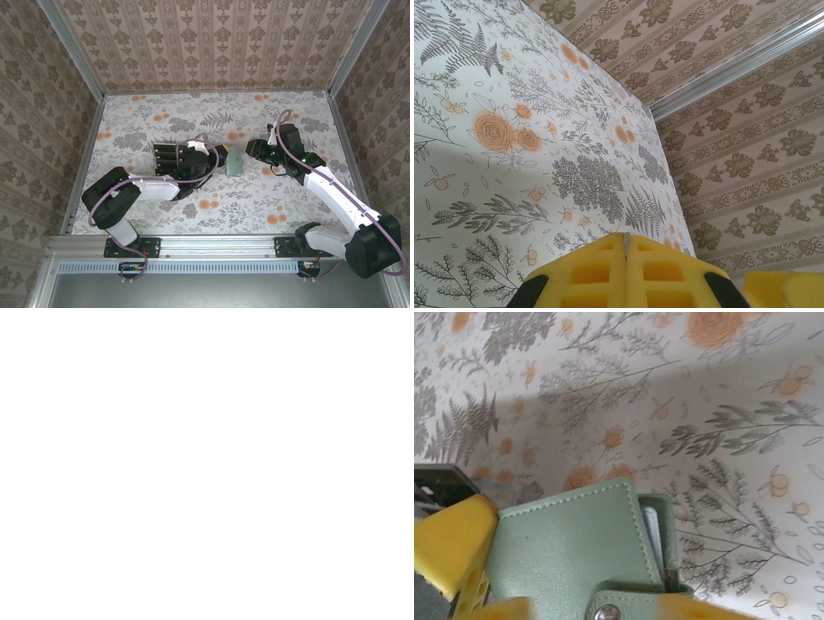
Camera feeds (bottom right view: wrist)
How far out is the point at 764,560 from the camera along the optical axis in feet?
0.811

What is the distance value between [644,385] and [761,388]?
0.092 m

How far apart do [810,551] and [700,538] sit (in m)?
0.067

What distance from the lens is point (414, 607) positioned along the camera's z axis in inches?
5.54

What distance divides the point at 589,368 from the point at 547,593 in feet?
0.788

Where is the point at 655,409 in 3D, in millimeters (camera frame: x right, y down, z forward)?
(27, -44, 310)

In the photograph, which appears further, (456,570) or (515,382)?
(515,382)

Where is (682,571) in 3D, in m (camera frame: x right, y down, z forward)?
(0.043, 0.072, 0.277)

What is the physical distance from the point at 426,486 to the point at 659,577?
233mm

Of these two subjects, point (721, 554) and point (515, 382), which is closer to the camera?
point (721, 554)

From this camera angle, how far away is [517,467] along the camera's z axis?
0.396 metres

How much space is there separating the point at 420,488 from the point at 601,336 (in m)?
0.205

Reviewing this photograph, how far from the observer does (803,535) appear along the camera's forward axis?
9.33 inches

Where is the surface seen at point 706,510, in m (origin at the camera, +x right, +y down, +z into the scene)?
(0.059, 0.030, 0.273)

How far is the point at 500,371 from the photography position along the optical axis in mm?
438

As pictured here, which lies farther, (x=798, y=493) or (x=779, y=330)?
(x=779, y=330)

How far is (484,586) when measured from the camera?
17.7 cm

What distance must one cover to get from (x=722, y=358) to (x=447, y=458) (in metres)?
0.350

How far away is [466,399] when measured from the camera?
1.547 feet

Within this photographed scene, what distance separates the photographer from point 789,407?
0.827 ft

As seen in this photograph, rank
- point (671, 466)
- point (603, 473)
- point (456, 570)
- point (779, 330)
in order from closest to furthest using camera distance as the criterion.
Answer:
point (456, 570), point (779, 330), point (671, 466), point (603, 473)

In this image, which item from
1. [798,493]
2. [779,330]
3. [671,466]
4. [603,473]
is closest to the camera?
[798,493]

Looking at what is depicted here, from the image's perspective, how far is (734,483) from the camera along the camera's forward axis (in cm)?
26.5
